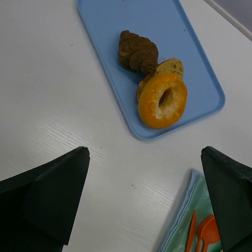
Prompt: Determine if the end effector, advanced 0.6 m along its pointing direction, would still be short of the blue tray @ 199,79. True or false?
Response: false

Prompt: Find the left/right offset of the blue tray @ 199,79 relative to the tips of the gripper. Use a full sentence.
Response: The side-to-side move that centers the gripper on the blue tray @ 199,79 is 0.103 m right.

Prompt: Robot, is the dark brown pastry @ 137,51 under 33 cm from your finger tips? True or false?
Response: true

